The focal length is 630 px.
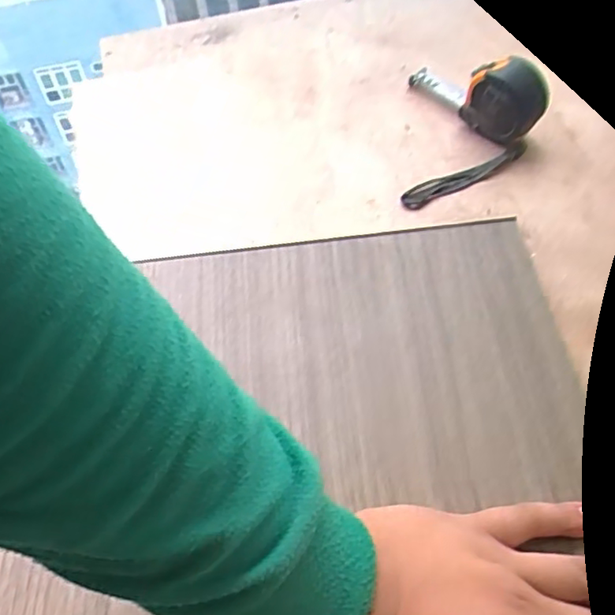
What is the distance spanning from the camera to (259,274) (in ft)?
1.360

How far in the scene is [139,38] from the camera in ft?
2.121

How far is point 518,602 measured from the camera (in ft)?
0.835

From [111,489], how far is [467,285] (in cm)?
28.2

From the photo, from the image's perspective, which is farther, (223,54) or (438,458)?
(223,54)

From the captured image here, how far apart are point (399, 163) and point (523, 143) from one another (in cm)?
10.2

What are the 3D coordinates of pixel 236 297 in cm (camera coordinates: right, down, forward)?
(-4.5, -0.6, 40.5)

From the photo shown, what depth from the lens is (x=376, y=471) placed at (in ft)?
1.095

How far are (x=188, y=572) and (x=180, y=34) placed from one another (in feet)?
1.992

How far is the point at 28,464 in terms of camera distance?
0.543ft

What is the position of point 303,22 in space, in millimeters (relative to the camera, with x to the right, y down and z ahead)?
(-4, -300, 661)

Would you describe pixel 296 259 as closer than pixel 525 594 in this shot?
No

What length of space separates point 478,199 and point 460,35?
0.240 meters

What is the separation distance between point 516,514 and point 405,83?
1.316 ft

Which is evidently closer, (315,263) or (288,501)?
(288,501)

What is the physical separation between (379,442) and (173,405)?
0.179 metres

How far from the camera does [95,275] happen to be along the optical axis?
0.561 feet

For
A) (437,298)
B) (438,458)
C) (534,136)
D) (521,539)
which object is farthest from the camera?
(534,136)

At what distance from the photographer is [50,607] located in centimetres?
30.1

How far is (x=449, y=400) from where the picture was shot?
0.356m

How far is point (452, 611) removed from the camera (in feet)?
0.818

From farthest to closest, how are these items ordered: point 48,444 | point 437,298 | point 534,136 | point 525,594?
point 534,136
point 437,298
point 525,594
point 48,444

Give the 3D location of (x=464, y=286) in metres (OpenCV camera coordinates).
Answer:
(0.100, -0.013, 0.403)
